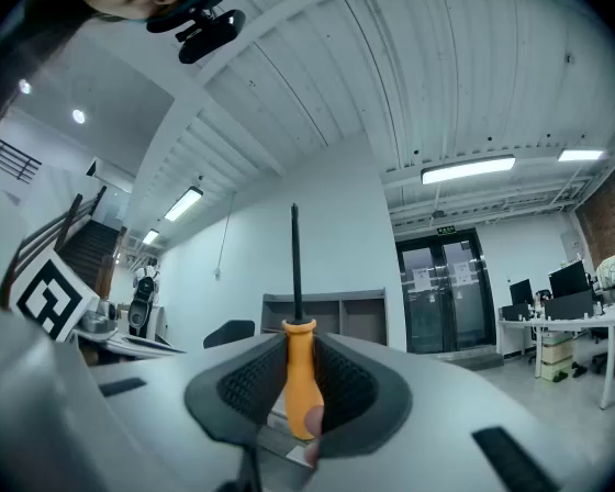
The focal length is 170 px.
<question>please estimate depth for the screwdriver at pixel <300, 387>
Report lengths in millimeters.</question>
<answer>~93 mm</answer>
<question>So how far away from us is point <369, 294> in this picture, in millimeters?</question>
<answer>~942 mm</answer>
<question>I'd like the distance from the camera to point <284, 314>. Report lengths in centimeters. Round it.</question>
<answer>~120 cm</answer>
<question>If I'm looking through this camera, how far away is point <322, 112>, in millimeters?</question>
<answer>~1357 mm</answer>
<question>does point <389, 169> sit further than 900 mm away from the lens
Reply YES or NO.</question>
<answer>YES</answer>
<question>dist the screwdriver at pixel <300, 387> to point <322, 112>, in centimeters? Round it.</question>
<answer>~188 cm</answer>
